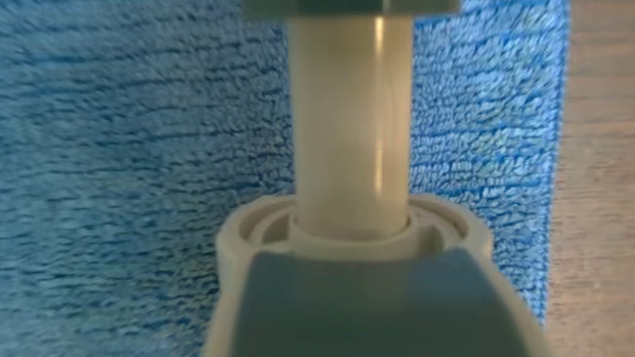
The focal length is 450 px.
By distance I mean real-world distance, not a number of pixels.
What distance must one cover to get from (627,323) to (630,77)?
0.07m

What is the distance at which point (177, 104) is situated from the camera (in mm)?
116

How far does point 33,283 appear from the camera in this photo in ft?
0.42

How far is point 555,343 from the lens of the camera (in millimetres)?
127

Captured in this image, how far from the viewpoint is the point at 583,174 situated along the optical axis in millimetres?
117

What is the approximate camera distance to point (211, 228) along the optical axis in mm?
122

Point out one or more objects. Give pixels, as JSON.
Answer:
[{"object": "pipette", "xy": [347, 126]}]

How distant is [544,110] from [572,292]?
53 millimetres

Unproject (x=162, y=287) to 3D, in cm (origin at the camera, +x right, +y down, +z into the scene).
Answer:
(-4.3, 3.0, 12.6)

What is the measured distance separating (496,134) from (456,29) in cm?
2.9

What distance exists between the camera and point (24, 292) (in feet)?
0.42

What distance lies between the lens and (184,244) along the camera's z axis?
0.406ft

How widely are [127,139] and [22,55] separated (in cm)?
3.3

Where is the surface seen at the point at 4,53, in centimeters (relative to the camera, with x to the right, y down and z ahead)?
(-7.9, -3.2, 11.5)

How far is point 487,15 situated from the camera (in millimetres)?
103
